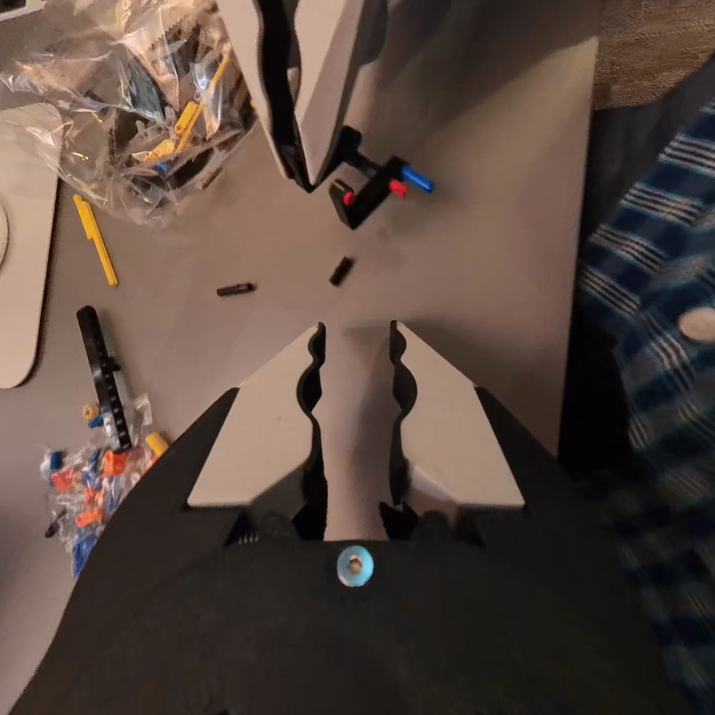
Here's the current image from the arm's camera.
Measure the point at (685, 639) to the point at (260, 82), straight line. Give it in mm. 287 millimetres
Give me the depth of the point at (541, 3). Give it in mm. 148 millimetres
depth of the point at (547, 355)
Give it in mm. 138 millimetres
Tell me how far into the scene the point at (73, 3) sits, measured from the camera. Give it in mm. 196 millimetres
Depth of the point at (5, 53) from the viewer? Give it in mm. 260 millimetres
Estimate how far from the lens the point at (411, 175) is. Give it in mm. 130 millimetres
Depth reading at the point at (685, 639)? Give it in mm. 126 millimetres
